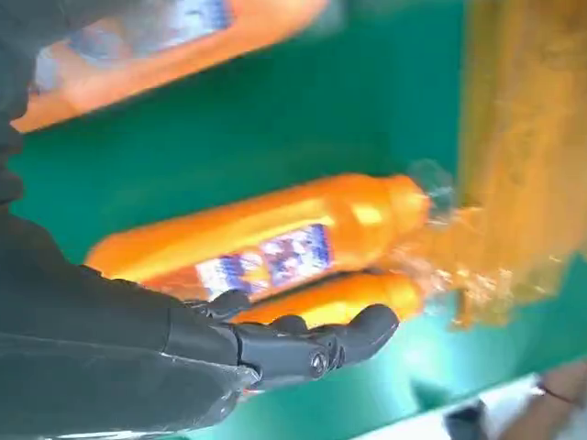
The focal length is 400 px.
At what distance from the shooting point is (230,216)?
0.957 feet

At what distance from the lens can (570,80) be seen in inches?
13.42

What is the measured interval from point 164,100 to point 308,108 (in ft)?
0.34

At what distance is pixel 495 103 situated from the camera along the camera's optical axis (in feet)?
1.10

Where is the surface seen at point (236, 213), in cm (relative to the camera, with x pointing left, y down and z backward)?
(4.2, -0.5, -29.3)

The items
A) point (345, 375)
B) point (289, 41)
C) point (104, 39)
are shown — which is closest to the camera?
point (104, 39)

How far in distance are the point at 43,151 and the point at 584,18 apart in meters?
0.42

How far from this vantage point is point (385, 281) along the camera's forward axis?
0.38 m

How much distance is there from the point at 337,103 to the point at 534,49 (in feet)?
0.55

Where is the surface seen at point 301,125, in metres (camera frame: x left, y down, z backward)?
(-0.006, -0.073, -0.304)

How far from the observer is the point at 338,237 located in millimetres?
305

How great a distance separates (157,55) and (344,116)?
0.508 ft

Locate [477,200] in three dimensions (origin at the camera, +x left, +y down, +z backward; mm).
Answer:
(-186, -20, -400)

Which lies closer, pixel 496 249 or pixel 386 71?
pixel 386 71

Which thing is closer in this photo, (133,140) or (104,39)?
(104,39)

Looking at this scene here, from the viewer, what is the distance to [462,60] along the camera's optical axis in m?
0.30

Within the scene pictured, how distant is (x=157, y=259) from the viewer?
278 millimetres

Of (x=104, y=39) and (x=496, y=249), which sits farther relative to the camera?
(x=496, y=249)

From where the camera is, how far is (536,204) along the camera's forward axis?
0.43 meters

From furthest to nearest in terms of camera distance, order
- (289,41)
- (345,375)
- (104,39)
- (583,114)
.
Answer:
(345,375) > (583,114) > (289,41) > (104,39)

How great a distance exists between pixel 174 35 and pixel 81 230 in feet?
0.61

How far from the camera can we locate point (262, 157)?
312 mm

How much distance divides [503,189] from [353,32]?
237 millimetres
